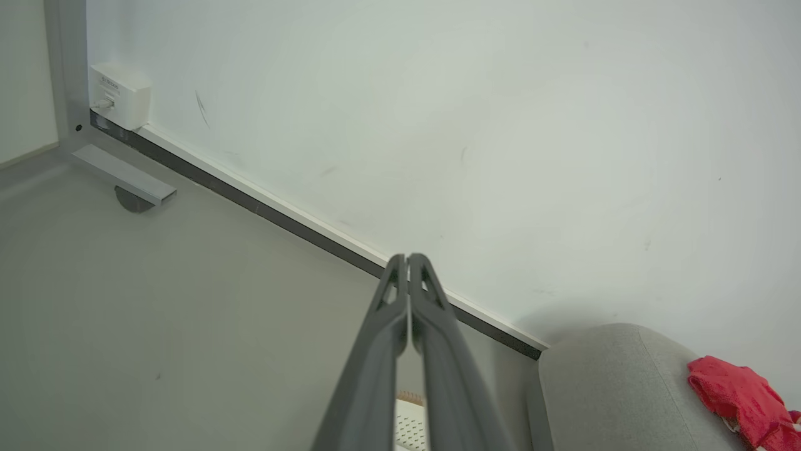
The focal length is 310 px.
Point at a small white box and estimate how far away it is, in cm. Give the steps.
Pixel: (119, 96)
Edges: (118, 125), (121, 65)
Apparent size = sqrt((121 - 118)^2 + (125 - 65)^2) = 60 px
Actual size: about 11.1 cm
Distance = focal length * actual size / apparent size = 310 * 11.1 / 60 = 57.4 cm
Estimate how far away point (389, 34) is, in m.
0.47
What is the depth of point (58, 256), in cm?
44.5
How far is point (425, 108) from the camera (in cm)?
52.8
